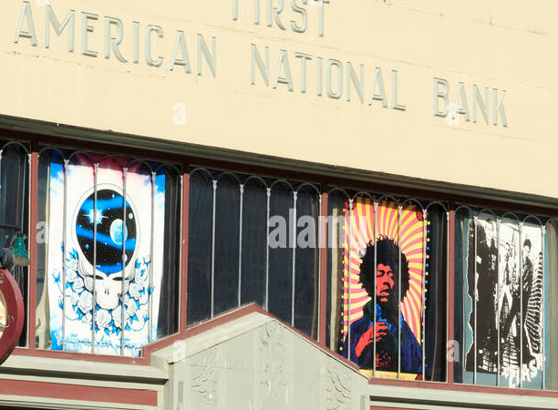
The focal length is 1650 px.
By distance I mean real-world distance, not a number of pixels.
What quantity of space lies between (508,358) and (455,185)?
7.00 feet

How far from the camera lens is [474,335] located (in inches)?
732

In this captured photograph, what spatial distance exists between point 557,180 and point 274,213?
3739 millimetres

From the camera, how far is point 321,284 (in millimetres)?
17599

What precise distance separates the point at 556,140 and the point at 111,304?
19.5ft

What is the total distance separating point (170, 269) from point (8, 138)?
212 cm

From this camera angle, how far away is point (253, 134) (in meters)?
17.1

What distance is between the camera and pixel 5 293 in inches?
523

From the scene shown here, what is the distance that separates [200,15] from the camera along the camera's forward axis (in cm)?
1697

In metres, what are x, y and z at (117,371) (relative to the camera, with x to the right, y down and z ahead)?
(-1.58, 1.63, 16.10)

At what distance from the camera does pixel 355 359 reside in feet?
58.4

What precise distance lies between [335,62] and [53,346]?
14.6 feet

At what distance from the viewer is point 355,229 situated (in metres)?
18.0

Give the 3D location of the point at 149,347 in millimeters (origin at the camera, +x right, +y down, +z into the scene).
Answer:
(-1286, 1422, 16426)

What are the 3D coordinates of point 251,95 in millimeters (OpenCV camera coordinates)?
(-287, -1137, 17170)

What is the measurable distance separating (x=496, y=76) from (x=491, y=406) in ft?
12.4

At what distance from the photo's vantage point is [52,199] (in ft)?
52.8

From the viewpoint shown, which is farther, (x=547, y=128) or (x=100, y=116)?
(x=547, y=128)

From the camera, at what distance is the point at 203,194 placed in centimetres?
1704
